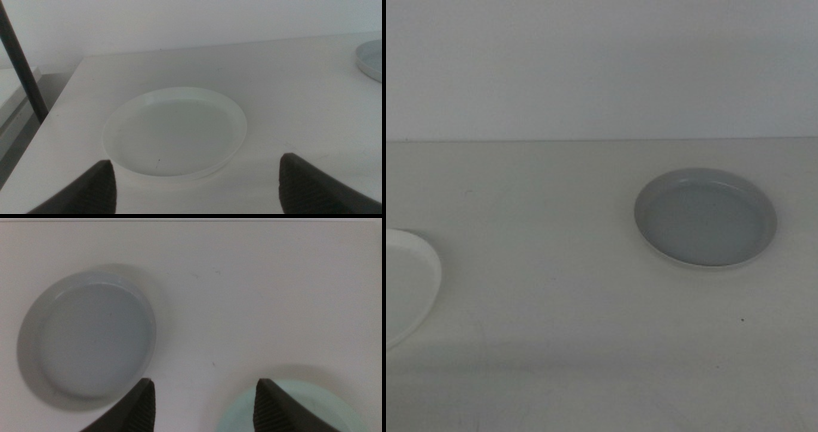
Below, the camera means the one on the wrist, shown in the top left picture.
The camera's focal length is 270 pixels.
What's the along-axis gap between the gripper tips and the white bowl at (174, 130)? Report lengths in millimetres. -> 231 mm.
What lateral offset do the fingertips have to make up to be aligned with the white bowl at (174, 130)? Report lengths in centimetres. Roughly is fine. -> 3 cm left.
